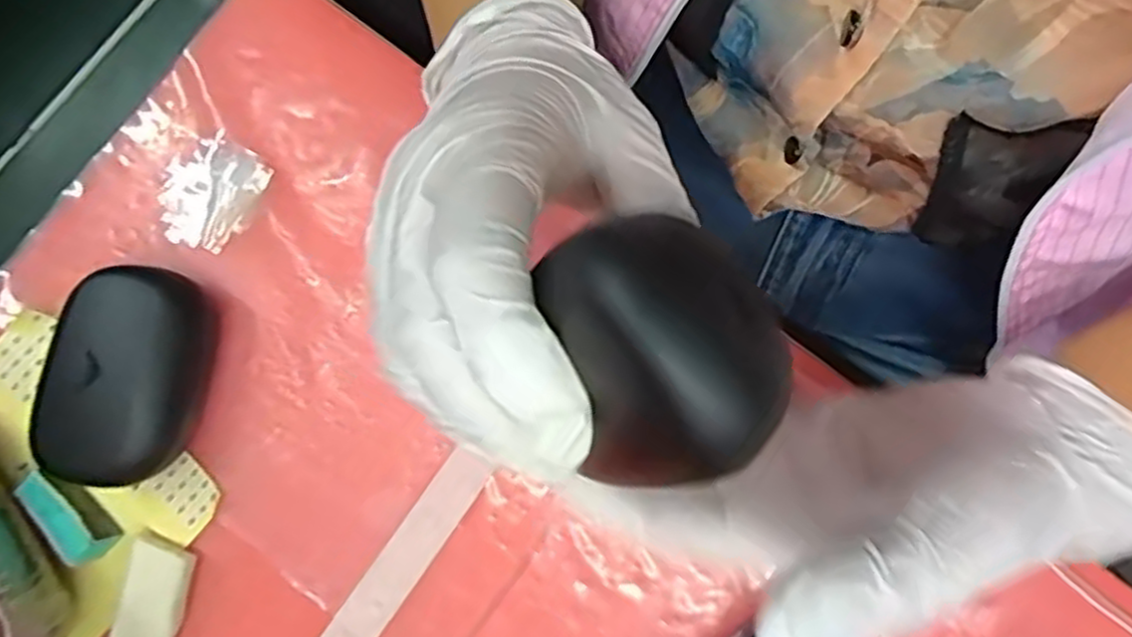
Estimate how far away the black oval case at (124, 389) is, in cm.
29.5
